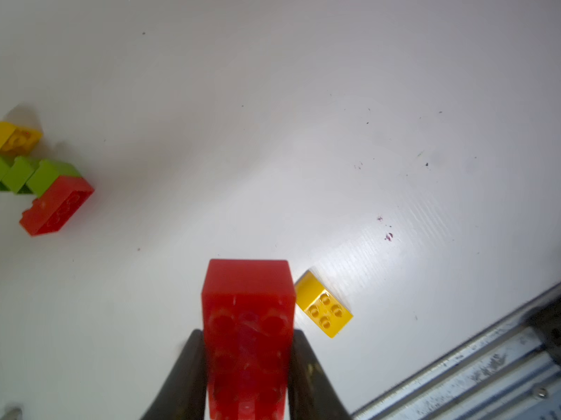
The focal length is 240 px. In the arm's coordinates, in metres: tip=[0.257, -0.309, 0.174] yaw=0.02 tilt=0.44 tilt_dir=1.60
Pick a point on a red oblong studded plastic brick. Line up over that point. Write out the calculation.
Red oblong studded plastic brick: at (247, 291)
Going straight down, the gripper lands at: (247, 342)
Gap right in the picture ≈ 0.001 m
Gap up in the picture ≈ 0.026 m
Picture right, in the arm's axes = (cos(yaw), sin(yaw)) = (cos(0.02), sin(0.02)) = (1.000, 0.020)
Picture up, in the arm's axes = (-sin(yaw), cos(yaw)) = (-0.020, 1.000)
Move = gap right × picture right + gap up × picture up = 0.001 × (1.000, 0.020) + 0.026 × (-0.020, 1.000) = (0.000, 0.026) m
Target = tip + move = (0.257, -0.309) + (0.000, 0.026) = (0.257, -0.283) m
Distance to move = √(0.000² + 0.026²) = 0.026 m
Lined up to begin with (within 0.02 m)? 0.026 ≥ 0.02, so no
